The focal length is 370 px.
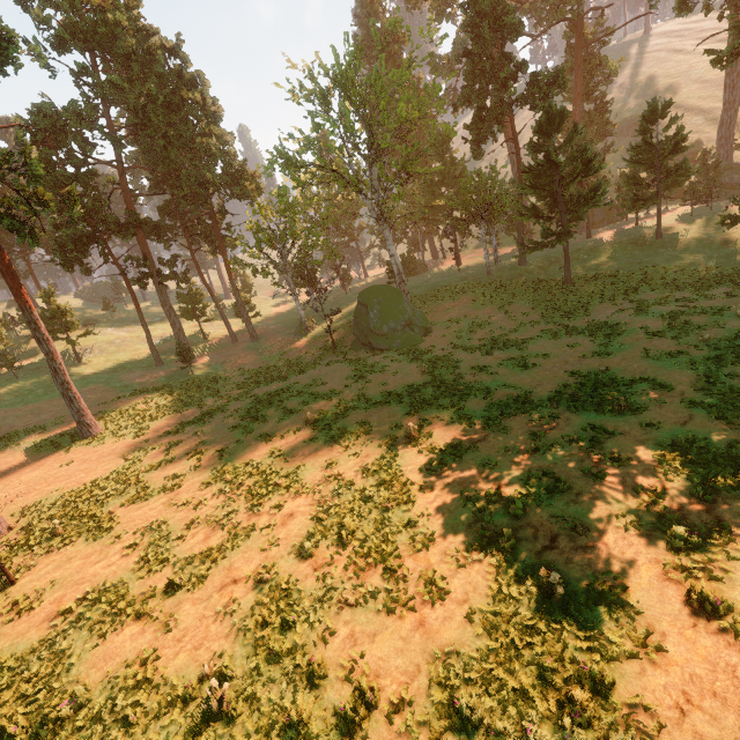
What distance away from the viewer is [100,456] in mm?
23547

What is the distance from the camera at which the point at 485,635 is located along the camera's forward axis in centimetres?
857

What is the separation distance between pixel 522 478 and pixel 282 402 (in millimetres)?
16269

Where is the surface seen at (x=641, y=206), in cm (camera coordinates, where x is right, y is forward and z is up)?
(2342, 3195, 1413)

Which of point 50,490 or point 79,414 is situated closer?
point 50,490

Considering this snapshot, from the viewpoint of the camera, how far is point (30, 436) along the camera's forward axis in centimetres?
2714

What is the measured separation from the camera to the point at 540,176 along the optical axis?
30.6 meters

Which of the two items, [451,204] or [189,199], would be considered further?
[189,199]

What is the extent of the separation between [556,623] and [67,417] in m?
35.3

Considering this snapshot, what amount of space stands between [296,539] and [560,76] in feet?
126

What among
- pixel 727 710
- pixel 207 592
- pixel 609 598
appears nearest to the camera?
pixel 727 710

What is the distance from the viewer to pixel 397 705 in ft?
25.1

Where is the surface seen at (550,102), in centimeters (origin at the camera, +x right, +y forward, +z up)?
(1350, 2761, 1997)

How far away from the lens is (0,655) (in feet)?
36.1

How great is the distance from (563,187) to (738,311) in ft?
49.3

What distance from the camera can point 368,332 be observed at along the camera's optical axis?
3309 centimetres

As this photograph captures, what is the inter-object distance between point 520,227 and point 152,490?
124ft

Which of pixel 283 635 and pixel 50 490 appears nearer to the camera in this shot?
pixel 283 635

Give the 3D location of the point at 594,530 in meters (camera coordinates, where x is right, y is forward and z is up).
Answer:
(6.36, 10.47, -4.53)

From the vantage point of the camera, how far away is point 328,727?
7.60 meters

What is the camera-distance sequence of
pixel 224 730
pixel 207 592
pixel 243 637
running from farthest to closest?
pixel 207 592, pixel 243 637, pixel 224 730

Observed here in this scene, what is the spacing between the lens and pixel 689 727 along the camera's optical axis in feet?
20.4

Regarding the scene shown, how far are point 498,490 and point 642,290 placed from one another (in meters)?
25.4
